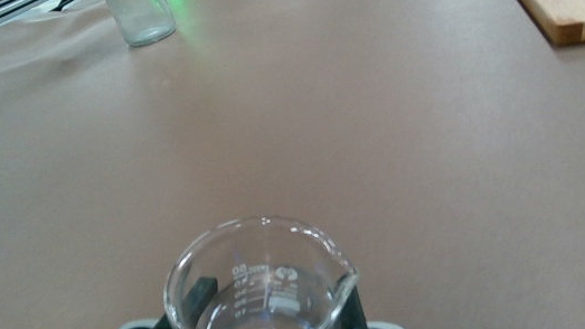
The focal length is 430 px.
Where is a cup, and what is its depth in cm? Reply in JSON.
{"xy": [257, 292], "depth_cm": 14.9}
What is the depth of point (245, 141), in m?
0.306
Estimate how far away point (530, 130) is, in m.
0.242
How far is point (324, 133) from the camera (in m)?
0.290
